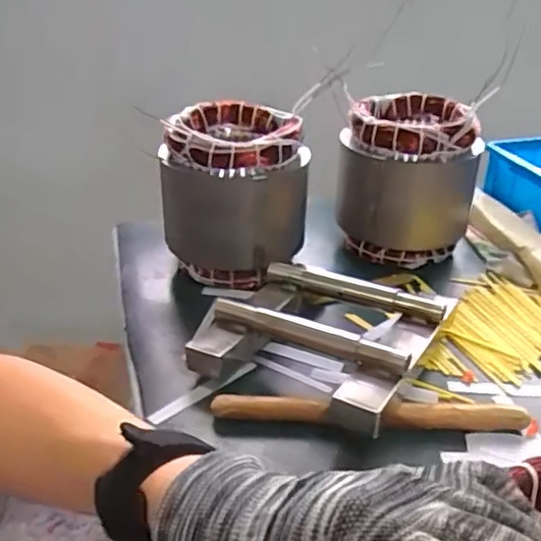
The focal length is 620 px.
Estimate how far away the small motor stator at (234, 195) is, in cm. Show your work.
Edge pixels: (234, 100), (234, 289)
True span: about 20.4 cm
Span in pixels = 289 - 100 = 189 px
Distance from the camera = focal length * true span / span in pixels = 620 * 20.4 / 189 = 66.9 cm
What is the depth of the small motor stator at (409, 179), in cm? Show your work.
Edge pixels: (409, 92), (409, 268)
True span: about 20.6 cm
Span in pixels = 268 - 92 = 176 px
Distance from the camera = focal length * true span / span in pixels = 620 * 20.6 / 176 = 72.6 cm
